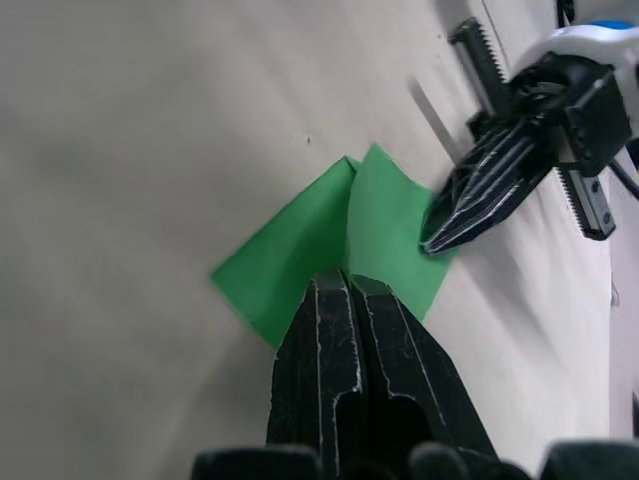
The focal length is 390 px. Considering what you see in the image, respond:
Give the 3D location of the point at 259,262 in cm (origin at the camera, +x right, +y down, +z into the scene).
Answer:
(-1.6, 0.7, 10.6)

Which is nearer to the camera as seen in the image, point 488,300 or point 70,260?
point 70,260

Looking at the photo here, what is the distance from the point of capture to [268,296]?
0.347ft

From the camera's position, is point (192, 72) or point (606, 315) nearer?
point (192, 72)

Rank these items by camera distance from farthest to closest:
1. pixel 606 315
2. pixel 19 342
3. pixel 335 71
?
pixel 606 315
pixel 335 71
pixel 19 342

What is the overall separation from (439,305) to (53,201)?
0.129 metres

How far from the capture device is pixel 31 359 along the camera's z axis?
0.067 metres

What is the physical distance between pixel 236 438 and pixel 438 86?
19.1 centimetres

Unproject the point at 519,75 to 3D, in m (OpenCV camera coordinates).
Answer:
(0.088, -0.071, 0.171)

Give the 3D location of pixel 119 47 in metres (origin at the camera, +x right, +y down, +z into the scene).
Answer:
(-0.047, -0.044, 0.090)

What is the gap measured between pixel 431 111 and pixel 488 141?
0.035 metres

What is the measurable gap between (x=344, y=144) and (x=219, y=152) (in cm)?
5.3

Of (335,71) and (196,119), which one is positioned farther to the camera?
(335,71)

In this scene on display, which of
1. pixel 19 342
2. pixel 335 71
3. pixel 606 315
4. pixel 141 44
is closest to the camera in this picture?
pixel 19 342

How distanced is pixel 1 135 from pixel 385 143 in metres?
0.124

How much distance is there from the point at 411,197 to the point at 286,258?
0.235ft

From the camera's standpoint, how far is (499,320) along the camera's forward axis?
18.4 cm

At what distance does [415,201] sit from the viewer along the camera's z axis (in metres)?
0.162

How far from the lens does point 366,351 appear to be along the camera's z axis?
0.068 meters

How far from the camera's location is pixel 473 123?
0.657 feet

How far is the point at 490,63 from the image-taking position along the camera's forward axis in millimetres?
168

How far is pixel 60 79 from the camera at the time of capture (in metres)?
0.080

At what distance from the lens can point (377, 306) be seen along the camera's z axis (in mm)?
77
